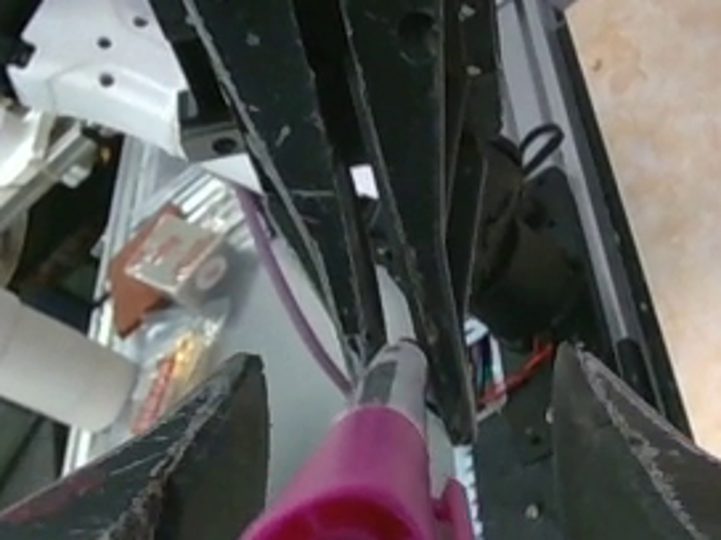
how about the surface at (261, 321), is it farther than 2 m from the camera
no
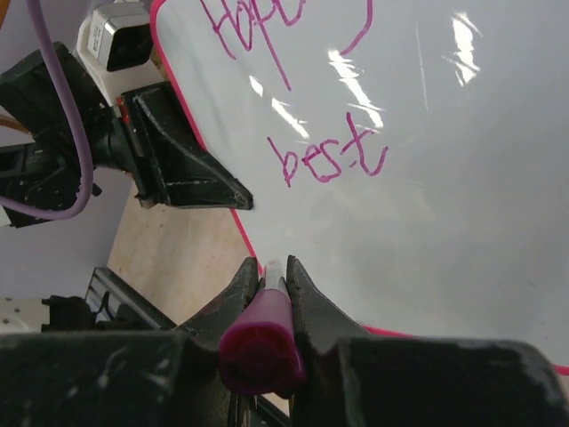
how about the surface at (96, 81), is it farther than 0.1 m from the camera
yes
